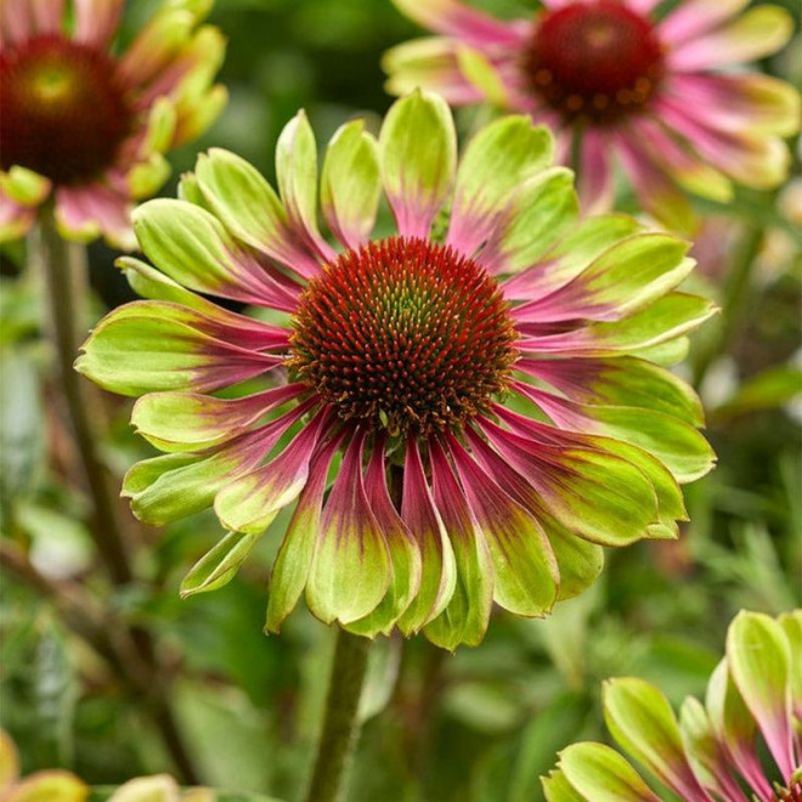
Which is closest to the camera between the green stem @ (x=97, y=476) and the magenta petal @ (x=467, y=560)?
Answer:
the magenta petal
